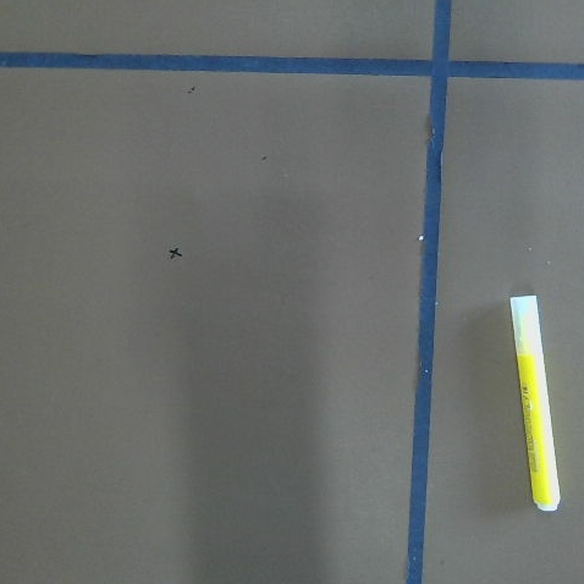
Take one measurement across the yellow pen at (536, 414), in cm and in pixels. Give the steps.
True size ≈ 13.1 cm
Edges: (522, 297), (548, 509)
Size in the image = √((548 − 522)² + (509 − 297)²) = 214 px
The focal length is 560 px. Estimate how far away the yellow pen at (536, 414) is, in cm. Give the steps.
Depth = focal length × true size ÷ size in the image = 560 × 13.1 ÷ 214 = 34.3 cm
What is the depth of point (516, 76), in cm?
35.4
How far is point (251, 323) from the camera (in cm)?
36.7
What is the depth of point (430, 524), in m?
0.362
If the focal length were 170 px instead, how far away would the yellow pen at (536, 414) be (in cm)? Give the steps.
Depth = focal length × true size ÷ size in the image = 170 × 13.1 ÷ 214 = 10.4 cm
